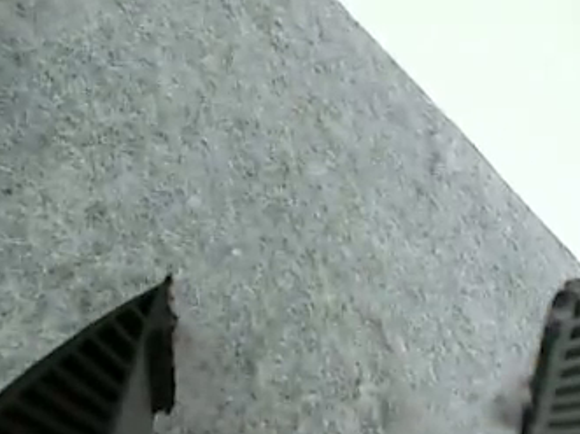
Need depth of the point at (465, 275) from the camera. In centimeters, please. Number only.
36.2

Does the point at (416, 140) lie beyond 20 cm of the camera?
Yes

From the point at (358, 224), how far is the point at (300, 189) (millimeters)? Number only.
33

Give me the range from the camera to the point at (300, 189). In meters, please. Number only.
0.299

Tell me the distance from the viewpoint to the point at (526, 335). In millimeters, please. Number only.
379

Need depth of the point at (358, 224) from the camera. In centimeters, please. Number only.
31.8

